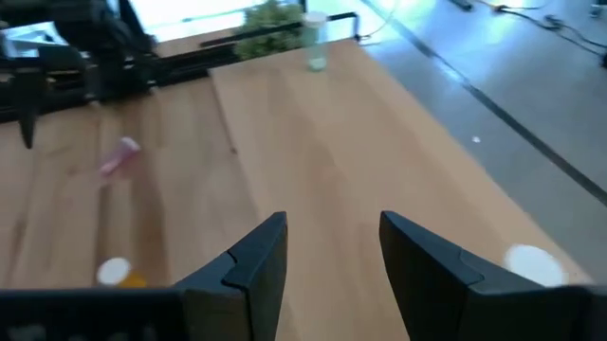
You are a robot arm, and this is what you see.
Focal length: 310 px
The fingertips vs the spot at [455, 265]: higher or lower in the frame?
Higher.
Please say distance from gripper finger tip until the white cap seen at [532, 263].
116 mm.
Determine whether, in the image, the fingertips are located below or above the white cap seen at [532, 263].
Above.
